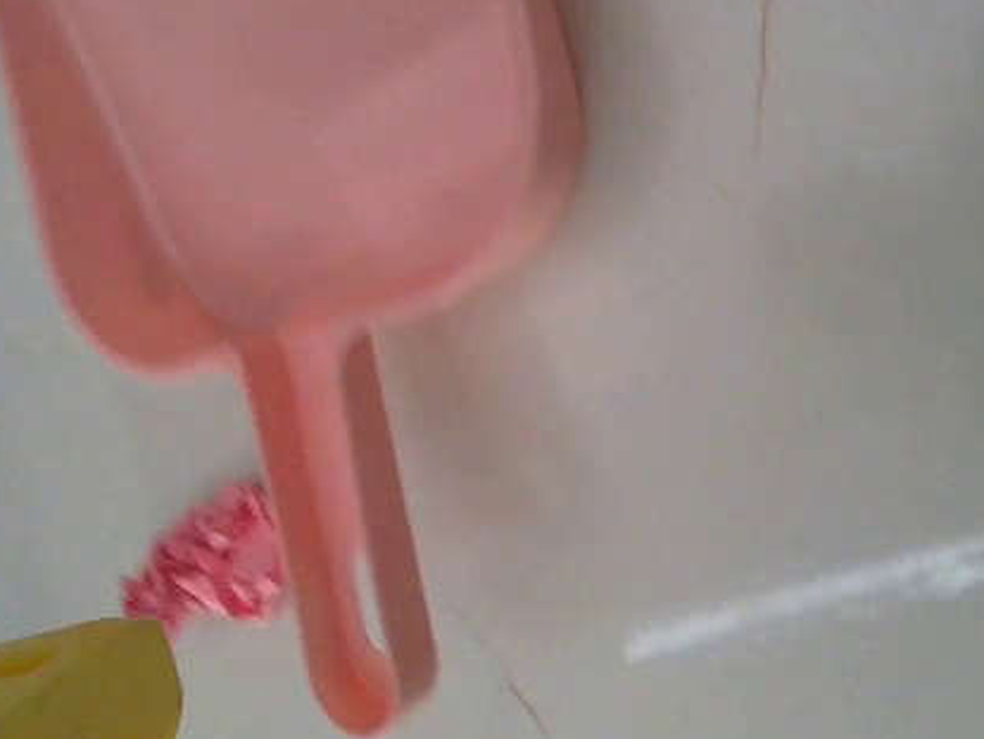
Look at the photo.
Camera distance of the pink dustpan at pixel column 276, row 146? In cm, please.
21.3cm

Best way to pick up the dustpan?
Close the gripper across the sides of its narrow handle and keep the pan level as you lift, in case anything is in it.

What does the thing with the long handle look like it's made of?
It looks like molded plastic.

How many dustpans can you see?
There is one dustpan in view.

